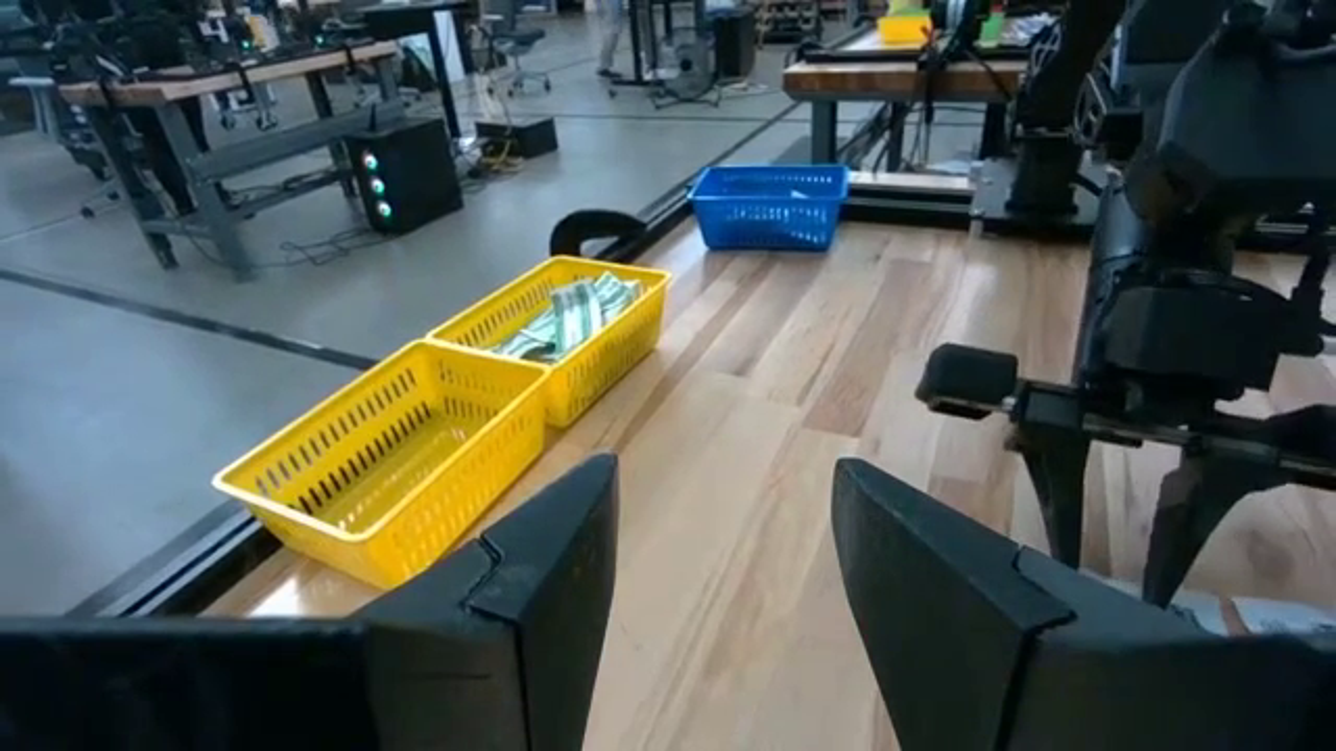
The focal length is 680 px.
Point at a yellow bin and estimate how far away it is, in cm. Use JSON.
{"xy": [372, 480], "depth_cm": 41.7}
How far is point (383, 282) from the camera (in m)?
2.949
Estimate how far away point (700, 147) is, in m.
4.366
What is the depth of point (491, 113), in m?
4.879
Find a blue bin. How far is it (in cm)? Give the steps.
Position in the image: (767, 207)
Opposite edges: (694, 208), (840, 208)
Apparent size = 840 - 694 = 146 px
Physical size ~ 14.2 cm
Depth = focal length * physical size / apparent size = 680 * 14.2 / 146 = 66.1 cm
